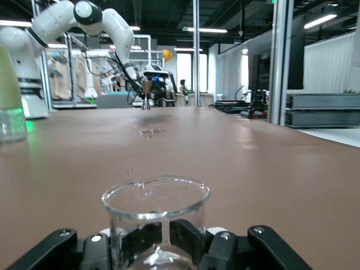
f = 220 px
Which of these is closer to the viewer: the surface at x=116, y=189 or the surface at x=306, y=119?
It looks like the surface at x=116, y=189 is nearer.
How far back from the lens is the surface at x=171, y=146?
Its depth is about 19.5in.
Where along the depth axis is the surface at x=140, y=256, counting from the camera?
I'd say 3.6in.
